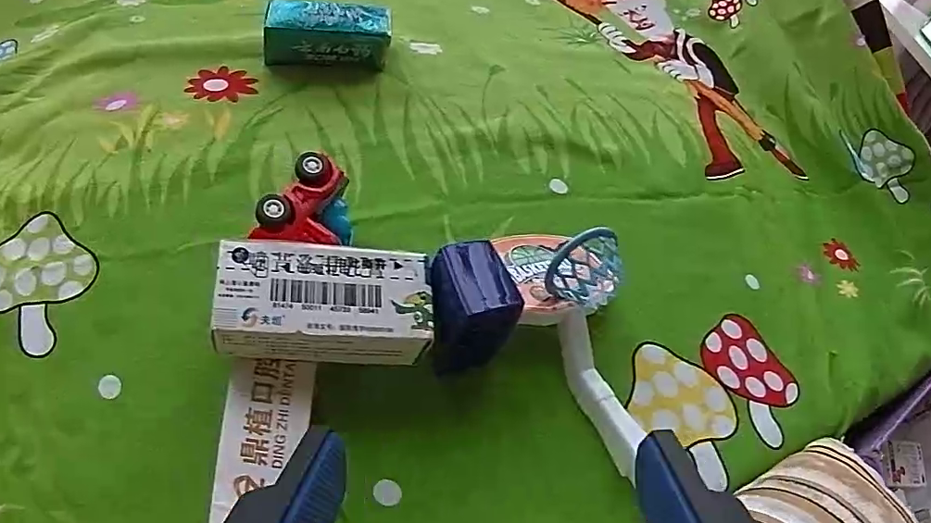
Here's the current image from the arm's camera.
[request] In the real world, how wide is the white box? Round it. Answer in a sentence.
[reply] I'd say 4 centimetres.
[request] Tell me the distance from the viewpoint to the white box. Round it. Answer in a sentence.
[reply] The camera is 18 centimetres from the white box.
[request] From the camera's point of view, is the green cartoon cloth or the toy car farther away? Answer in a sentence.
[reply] The green cartoon cloth, it's more distant.
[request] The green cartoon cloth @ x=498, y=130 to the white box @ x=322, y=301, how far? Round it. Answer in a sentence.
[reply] I get 16 centimetres.
